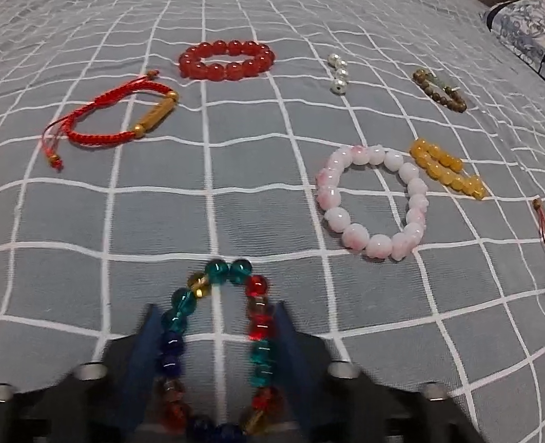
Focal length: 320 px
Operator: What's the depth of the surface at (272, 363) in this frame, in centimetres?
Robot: 10.2 cm
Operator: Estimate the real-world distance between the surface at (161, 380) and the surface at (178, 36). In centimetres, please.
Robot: 28.6 cm
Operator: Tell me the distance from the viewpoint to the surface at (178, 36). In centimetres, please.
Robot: 25.4 cm
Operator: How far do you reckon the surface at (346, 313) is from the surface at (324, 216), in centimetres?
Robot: 4.6 cm
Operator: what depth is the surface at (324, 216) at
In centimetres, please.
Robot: 14.6 cm
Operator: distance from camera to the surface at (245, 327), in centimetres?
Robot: 11.5 cm
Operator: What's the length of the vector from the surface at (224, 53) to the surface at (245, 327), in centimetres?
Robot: 22.6 cm
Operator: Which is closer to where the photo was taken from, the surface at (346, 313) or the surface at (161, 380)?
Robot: the surface at (161, 380)
